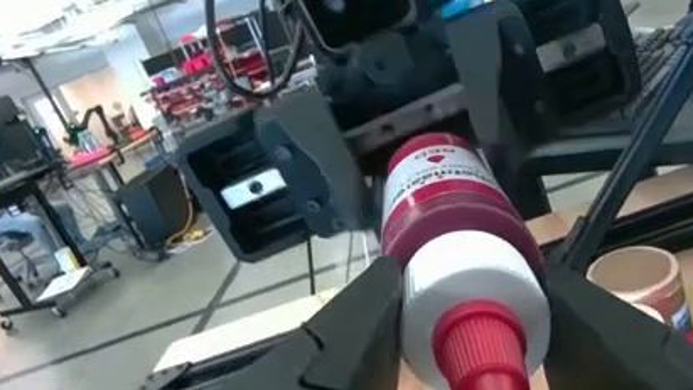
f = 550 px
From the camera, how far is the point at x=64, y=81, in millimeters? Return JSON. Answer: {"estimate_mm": 5037}
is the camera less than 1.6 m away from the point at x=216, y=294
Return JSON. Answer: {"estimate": false}
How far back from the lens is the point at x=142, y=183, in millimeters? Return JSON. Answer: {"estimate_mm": 4141}
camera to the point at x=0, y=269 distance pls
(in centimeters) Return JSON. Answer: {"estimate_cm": 402.7}
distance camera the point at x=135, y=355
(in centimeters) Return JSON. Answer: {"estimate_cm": 288.8}
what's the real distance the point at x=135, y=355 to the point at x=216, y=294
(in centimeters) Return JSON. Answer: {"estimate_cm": 50.8}
